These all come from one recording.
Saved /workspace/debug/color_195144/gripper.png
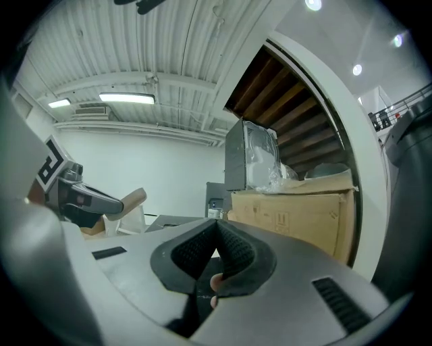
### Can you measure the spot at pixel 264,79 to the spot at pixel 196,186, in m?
About 2.60 meters.

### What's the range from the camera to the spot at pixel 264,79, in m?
About 1.09 meters.

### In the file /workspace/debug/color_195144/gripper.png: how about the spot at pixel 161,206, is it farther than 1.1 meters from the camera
Yes.

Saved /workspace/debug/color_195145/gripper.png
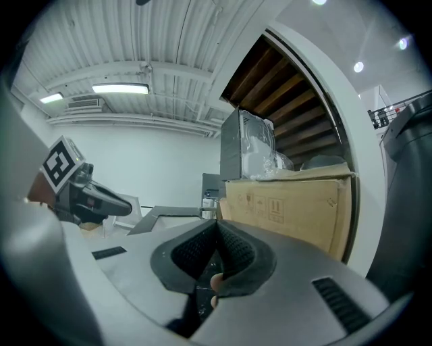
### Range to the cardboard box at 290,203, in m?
About 0.21 meters.

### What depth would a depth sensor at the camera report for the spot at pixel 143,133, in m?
About 2.26 meters.

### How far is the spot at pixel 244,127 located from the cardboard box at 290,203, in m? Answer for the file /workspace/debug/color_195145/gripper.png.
About 0.96 meters.

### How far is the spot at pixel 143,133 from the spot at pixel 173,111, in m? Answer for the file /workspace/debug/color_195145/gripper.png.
About 0.98 meters.

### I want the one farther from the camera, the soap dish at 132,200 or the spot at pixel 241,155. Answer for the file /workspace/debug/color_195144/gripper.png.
The spot at pixel 241,155.

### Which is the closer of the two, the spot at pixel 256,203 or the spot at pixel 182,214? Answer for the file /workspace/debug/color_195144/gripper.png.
The spot at pixel 256,203.

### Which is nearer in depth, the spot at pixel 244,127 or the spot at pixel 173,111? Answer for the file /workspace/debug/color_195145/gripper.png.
The spot at pixel 244,127.

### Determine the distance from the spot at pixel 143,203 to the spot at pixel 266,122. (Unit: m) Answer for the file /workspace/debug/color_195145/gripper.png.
About 2.94 meters.

